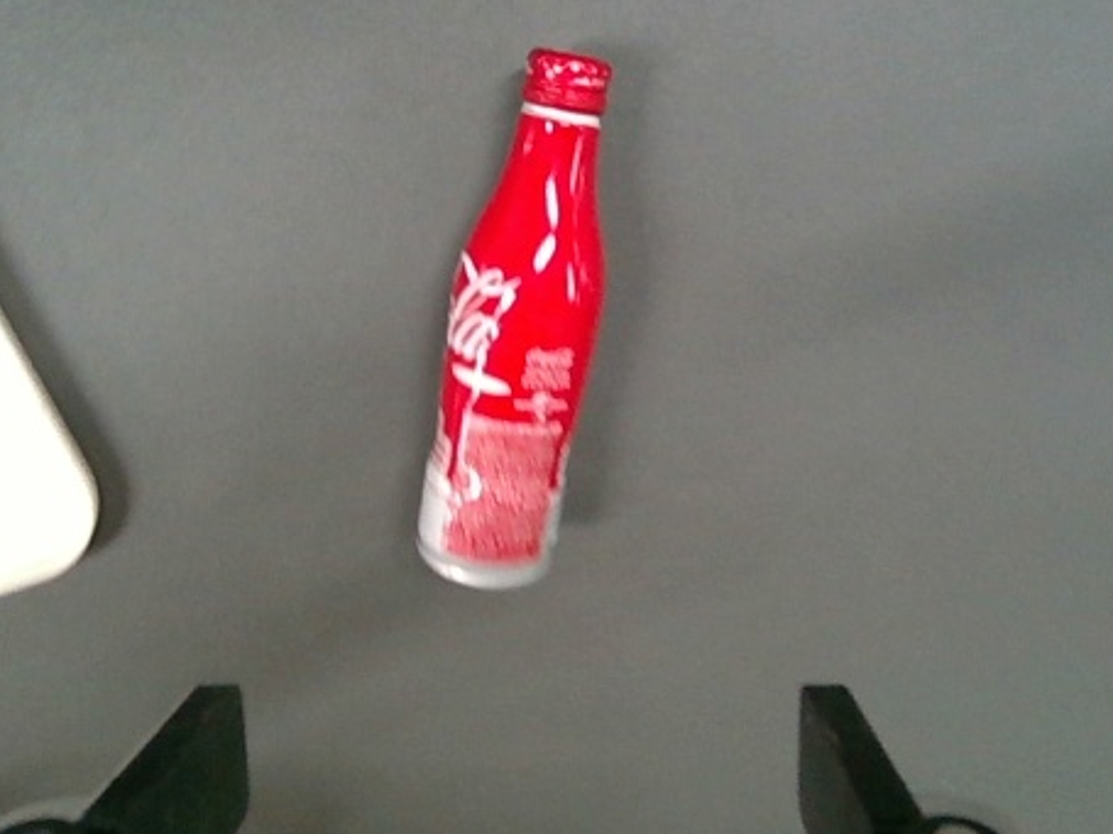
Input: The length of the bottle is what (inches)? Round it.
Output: Approx. 7in
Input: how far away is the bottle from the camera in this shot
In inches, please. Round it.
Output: Approx. 12in
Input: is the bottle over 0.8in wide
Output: Yes
